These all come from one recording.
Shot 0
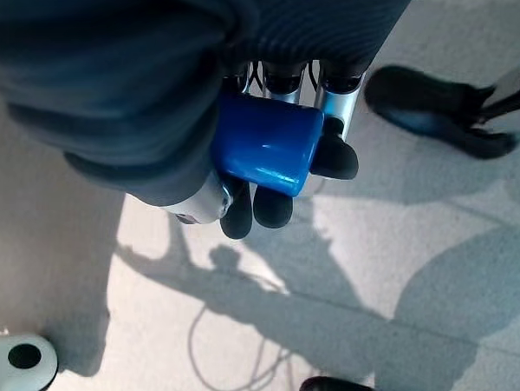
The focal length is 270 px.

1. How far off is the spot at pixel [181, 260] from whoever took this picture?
About 18.6 inches from the camera.
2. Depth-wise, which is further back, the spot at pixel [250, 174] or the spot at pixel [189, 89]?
It's the spot at pixel [250, 174].
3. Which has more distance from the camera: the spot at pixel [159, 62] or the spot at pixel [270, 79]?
The spot at pixel [270, 79] is further.
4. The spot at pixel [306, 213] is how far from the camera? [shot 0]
Estimated at 18.4 inches.
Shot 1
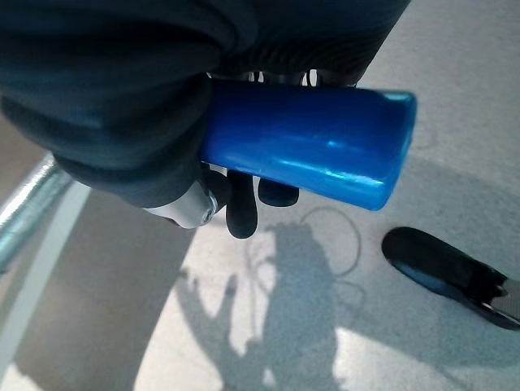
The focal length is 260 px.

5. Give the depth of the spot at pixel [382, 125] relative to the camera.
It's about 3.0 inches away.
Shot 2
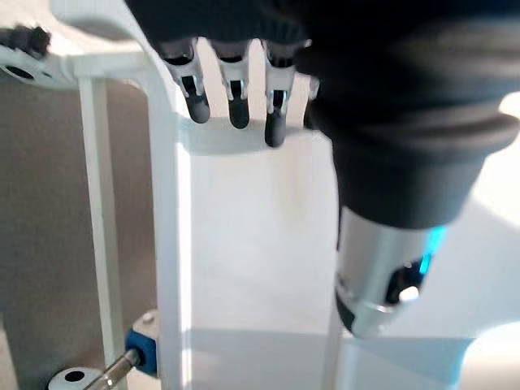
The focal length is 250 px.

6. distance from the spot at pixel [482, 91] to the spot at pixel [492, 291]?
The distance is about 7.2 inches.
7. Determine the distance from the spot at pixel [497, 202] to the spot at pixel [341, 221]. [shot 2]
roughly 5.8 inches
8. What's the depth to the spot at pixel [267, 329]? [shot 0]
Its depth is about 18.1 inches.
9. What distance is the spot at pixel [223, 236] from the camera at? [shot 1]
The spot at pixel [223, 236] sits about 22.0 inches away.
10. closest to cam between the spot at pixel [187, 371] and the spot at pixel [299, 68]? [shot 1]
Closer: the spot at pixel [299, 68]
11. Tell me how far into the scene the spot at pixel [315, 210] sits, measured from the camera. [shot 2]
7.2 inches or so.
